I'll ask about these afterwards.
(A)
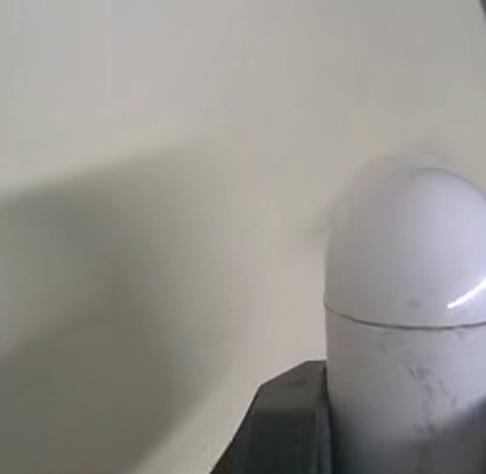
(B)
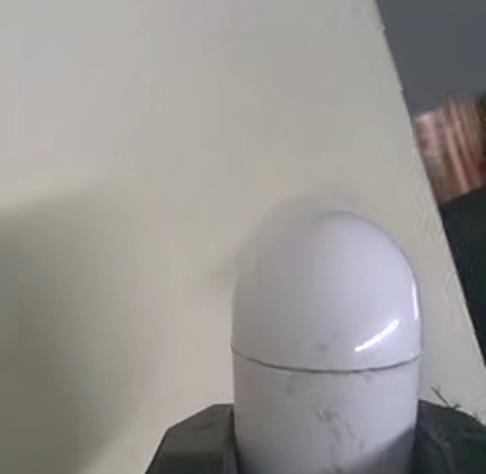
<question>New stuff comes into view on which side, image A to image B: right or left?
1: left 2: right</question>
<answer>2: right</answer>
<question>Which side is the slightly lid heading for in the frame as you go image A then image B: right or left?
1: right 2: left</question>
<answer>2: left</answer>
